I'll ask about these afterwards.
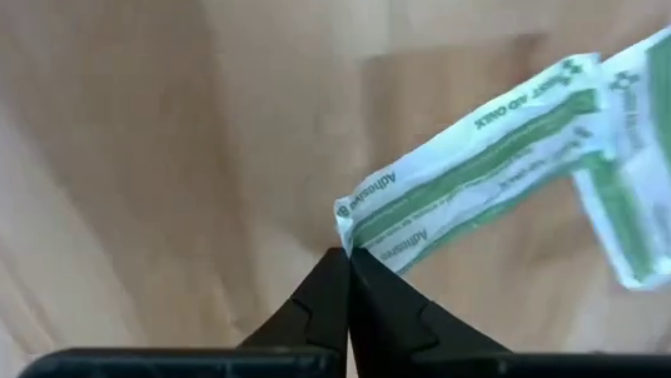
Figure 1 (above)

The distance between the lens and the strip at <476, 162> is 107 mm.
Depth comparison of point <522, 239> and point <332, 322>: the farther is point <522, 239>.
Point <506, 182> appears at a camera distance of 112 mm.
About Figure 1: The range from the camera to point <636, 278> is 142 mm.
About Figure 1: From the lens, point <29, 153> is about 83 mm away.
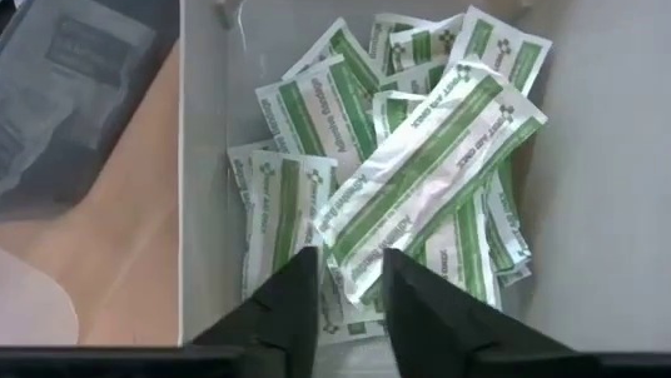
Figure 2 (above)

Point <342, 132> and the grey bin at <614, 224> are 89 mm apart.
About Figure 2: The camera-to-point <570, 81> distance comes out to 144 mm.
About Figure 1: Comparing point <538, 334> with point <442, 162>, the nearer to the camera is point <442, 162>.
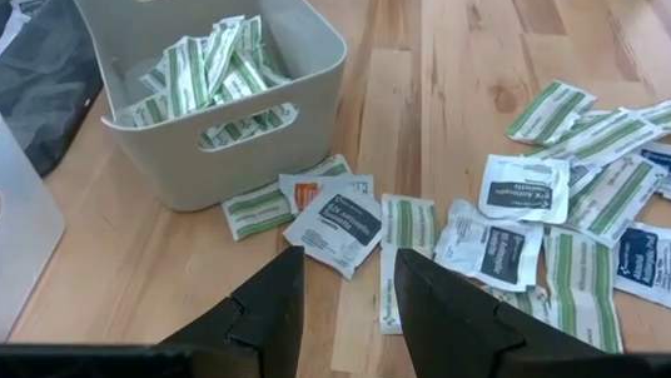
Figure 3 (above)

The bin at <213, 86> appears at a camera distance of 281 mm.
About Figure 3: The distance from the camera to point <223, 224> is 251 mm.
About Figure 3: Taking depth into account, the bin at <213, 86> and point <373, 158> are 122 mm apart.
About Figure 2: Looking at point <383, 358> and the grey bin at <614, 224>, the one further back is point <383, 358>.
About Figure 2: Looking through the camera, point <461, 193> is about 133 mm away.
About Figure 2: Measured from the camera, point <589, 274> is 134 mm away.
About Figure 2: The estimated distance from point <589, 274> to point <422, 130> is 72 mm.
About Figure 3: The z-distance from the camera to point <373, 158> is 286 mm.
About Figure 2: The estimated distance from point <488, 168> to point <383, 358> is 84 mm.
